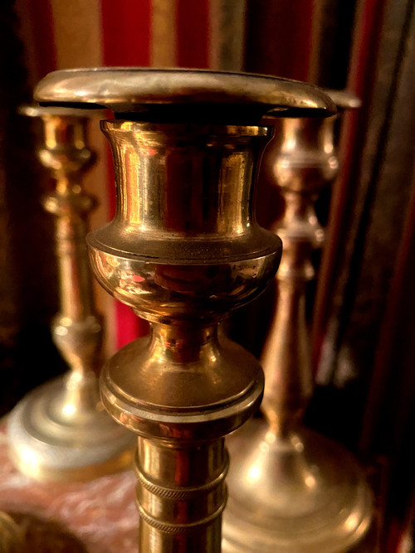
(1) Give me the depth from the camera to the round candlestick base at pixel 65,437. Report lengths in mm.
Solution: 473 millimetres.
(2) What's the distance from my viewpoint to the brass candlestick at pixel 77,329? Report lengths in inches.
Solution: 18.6 inches.
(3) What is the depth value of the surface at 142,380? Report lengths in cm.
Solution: 30.0 centimetres.
